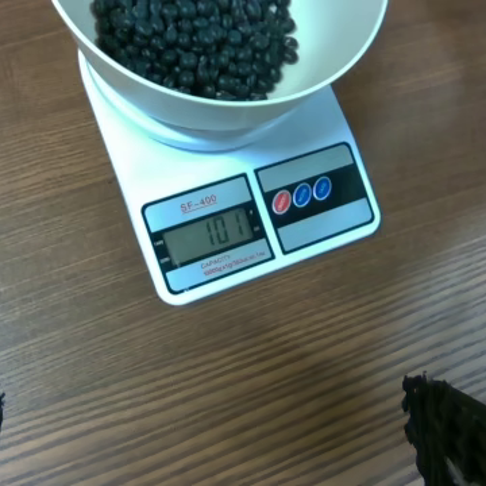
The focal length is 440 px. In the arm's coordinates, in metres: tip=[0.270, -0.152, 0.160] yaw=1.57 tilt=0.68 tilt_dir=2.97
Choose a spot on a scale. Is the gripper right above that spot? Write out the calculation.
Scale: at (250, 200)
Where the gripper would land: (174, 361)
Gap right in the image: about 0.042 m
Gap up in the image: about 0.096 m
Image right, in the arm's axes = (cos(yaw), sin(yaw)) = (cos(1.57), sin(1.57)) = (0.001, 1.000)
Image up, in the arm's axes = (-sin(yaw), cos(yaw)) = (-1.000, 0.001)
Move = gap right * image right + gap up * image up = 0.042 * (0.001, 1.000) + 0.096 * (-1.000, 0.001) = (-0.096, 0.042) m
New position = tip + move = (0.270, -0.152) + (-0.096, 0.042) = (0.174, -0.110) m
Distance to move = sqrt((-0.096)^2 + 0.042^2) = 0.105 m
Lined up (within 0.02 m)? 0.105 >= 0.02, so no
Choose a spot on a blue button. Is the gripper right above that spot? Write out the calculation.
Blue button: at (323, 188)
Where the gripper would land: (174, 361)
Gap right in the image: about 0.089 m
Gap up in the image: about 0.107 m
Image right, in the arm's axes = (cos(yaw), sin(yaw)) = (cos(1.57), sin(1.57)) = (0.001, 1.000)
Image up, in the arm's axes = (-sin(yaw), cos(yaw)) = (-1.000, 0.001)
Move = gap right * image right + gap up * image up = 0.089 * (0.001, 1.000) + 0.107 * (-1.000, 0.001) = (-0.107, 0.089) m
New position = tip + move = (0.270, -0.152) + (-0.107, 0.089) = (0.163, -0.063) m
Distance to move = sqrt((-0.107)^2 + 0.089^2) = 0.139 m
Lined up (within 0.02 m)? 0.139 >= 0.02, so no
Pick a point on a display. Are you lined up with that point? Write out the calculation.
Display: at (215, 234)
Where the gripper would land: (174, 361)
Gap right in the image: about 0.021 m
Gap up in the image: about 0.074 m
Image right, in the arm's axes = (cos(yaw), sin(yaw)) = (cos(1.57), sin(1.57)) = (0.001, 1.000)
Image up, in the arm's axes = (-sin(yaw), cos(yaw)) = (-1.000, 0.001)
Move = gap right * image right + gap up * image up = 0.021 * (0.001, 1.000) + 0.074 * (-1.000, 0.001) = (-0.074, 0.021) m
New position = tip + move = (0.270, -0.152) + (-0.074, 0.021) = (0.196, -0.131) m
Distance to move = sqrt((-0.074)^2 + 0.021^2) = 0.077 m
Lined up (within 0.02 m)? 0.077 >= 0.02, so no
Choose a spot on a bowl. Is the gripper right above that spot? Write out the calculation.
Bowl: at (338, 22)
Where the gripper would land: (174, 361)
Gap right in the image: about 0.082 m
Gap up in the image: about 0.187 m
Image right, in the arm's axes = (cos(yaw), sin(yaw)) = (cos(1.57), sin(1.57)) = (0.001, 1.000)
Image up, in the arm's axes = (-sin(yaw), cos(yaw)) = (-1.000, 0.001)
Move = gap right * image right + gap up * image up = 0.082 * (0.001, 1.000) + 0.187 * (-1.000, 0.001) = (-0.187, 0.082) m
New position = tip + move = (0.270, -0.152) + (-0.187, 0.082) = (0.083, -0.070) m
Distance to move = sqrt((-0.187)^2 + 0.082^2) = 0.204 m
Lined up (within 0.02 m)? 0.204 >= 0.02, so no
